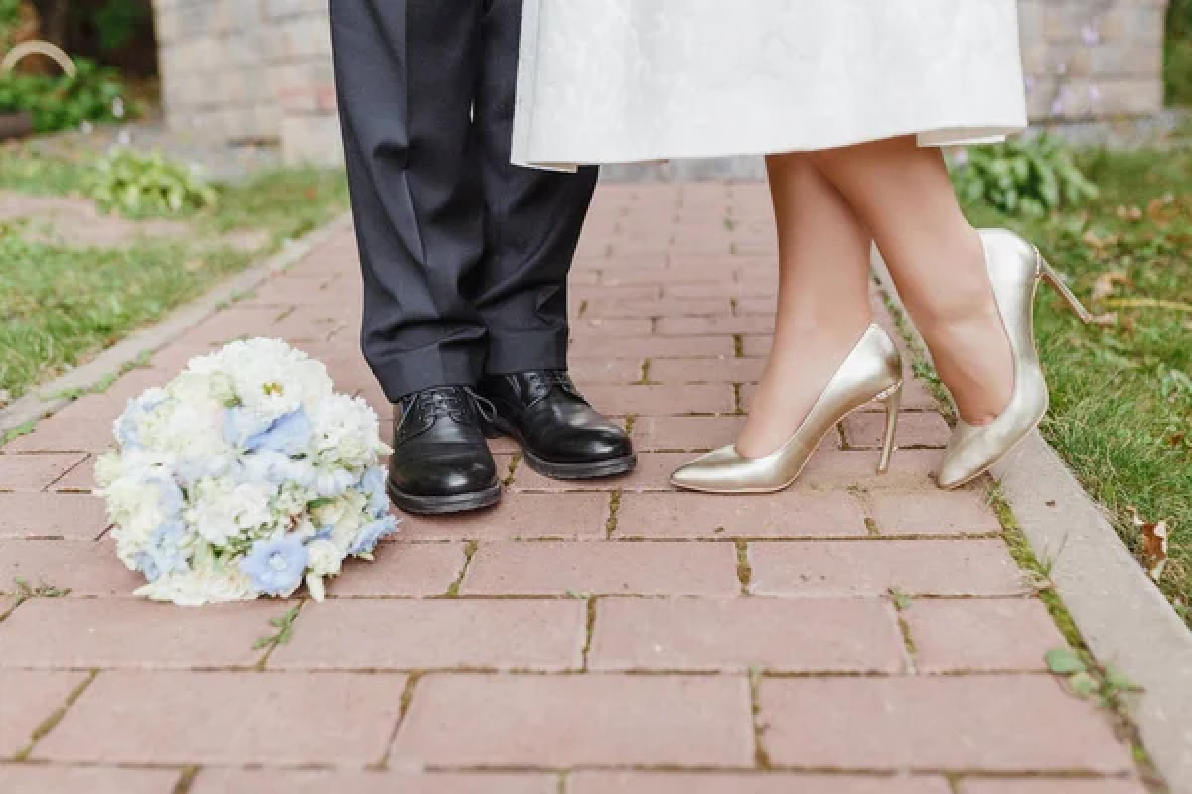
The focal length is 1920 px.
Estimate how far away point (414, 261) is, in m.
1.568
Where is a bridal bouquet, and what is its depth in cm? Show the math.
Position in the image: (243, 479)
Endpoints: (108, 511), (382, 443)
Span in the image = √((382 − 108)² + (511 − 443)²) = 282 px
Physical span ≈ 20.5 cm
Depth = focal length × physical span ÷ span in the image = 1920 × 20.5 ÷ 282 = 139.6 cm
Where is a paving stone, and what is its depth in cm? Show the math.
Position in the image: (229, 719)
Endpoints: (38, 743), (396, 715)
Span in the image = √((396 − 38)² + (743 − 715)²) = 359 px
Physical span ≈ 22.8 cm
Depth = focal length × physical span ÷ span in the image = 1920 × 22.8 ÷ 359 = 121.9 cm
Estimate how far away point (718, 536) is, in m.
1.434
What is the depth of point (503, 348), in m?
1.640
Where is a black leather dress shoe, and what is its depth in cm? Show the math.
Position in the image: (557, 425)
Endpoints: (483, 380), (628, 471)
Span in the image = √((628 − 483)² + (471 − 380)²) = 171 px
Physical span ≈ 14.1 cm
Depth = focal length × physical span ÷ span in the image = 1920 × 14.1 ÷ 171 = 158.3 cm
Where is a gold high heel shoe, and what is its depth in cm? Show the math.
Position in the image: (1028, 370)
Endpoints: (974, 479), (1032, 245)
Span in the image = √((1032 − 974)² + (479 − 245)²) = 241 px
Physical span ≈ 18.5 cm
Depth = focal length × physical span ÷ span in the image = 1920 × 18.5 ÷ 241 = 147.4 cm
